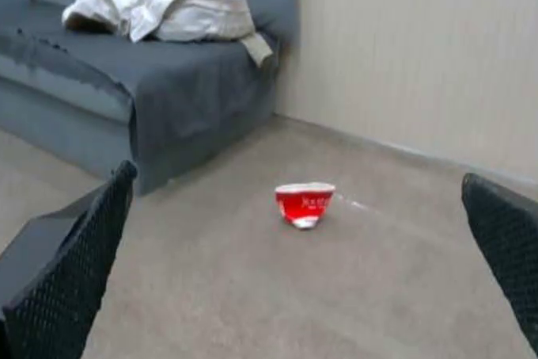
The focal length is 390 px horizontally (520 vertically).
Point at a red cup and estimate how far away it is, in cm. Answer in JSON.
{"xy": [301, 202], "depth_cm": 101.7}
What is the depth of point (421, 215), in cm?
108.8
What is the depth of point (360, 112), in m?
1.500
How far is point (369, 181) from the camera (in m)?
1.237
